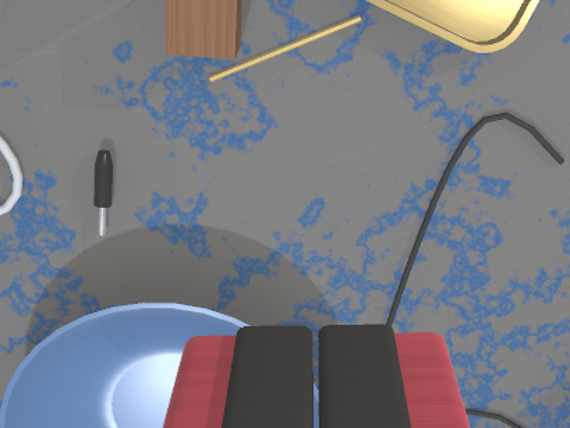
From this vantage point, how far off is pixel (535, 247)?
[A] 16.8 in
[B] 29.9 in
A
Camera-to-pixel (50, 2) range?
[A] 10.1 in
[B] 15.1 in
B
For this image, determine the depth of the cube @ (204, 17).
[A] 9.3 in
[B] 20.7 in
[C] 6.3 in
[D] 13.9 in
D
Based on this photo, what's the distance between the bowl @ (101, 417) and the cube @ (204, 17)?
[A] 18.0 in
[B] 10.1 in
B
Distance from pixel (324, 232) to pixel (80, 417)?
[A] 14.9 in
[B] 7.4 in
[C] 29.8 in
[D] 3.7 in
B
